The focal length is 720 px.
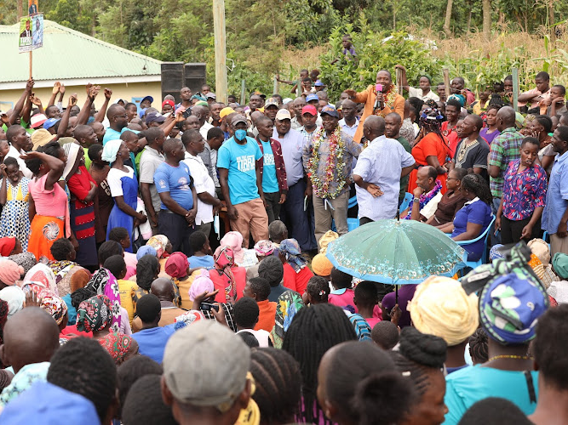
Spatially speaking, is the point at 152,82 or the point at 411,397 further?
the point at 152,82

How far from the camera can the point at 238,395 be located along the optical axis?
250 cm

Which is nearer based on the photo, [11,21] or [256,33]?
[256,33]

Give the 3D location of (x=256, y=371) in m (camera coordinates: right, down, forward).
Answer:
(-0.11, 0.66, 2.98)

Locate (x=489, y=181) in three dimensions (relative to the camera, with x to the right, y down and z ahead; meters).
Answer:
(2.62, -0.40, 9.25)

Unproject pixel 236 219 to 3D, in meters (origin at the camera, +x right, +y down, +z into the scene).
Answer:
(-0.65, 0.10, 9.85)

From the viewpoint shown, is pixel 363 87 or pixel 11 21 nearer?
pixel 363 87

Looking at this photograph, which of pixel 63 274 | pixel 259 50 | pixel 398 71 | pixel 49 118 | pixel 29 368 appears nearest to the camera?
pixel 29 368

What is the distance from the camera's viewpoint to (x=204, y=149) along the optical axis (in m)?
10.1

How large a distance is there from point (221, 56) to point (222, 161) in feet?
17.6

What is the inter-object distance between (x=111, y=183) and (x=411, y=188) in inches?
171

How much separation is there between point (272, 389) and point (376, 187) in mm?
6388

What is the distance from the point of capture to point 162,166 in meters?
8.88

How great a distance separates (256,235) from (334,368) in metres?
7.24

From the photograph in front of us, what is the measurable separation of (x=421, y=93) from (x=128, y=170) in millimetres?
8366

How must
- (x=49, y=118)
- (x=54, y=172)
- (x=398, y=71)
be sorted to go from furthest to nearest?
1. (x=398, y=71)
2. (x=49, y=118)
3. (x=54, y=172)

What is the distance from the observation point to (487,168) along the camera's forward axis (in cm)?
908

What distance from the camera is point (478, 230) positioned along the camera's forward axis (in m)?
7.88

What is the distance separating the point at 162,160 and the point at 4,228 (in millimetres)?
2075

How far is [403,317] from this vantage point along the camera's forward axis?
5.90 meters

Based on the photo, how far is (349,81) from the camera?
17.4 metres

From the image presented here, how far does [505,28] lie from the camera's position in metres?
23.5

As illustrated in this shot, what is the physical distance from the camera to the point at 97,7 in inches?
1443
